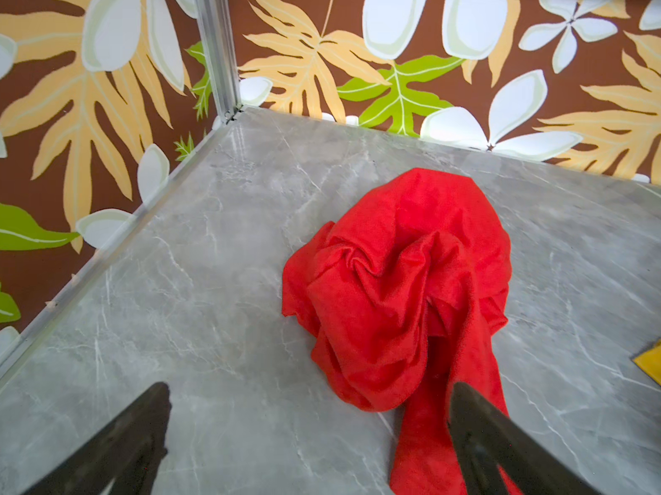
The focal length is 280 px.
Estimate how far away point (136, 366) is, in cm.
24.4
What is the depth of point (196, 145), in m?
0.512
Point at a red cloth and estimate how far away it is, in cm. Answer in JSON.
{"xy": [395, 284], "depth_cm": 21.1}
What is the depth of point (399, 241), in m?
0.245
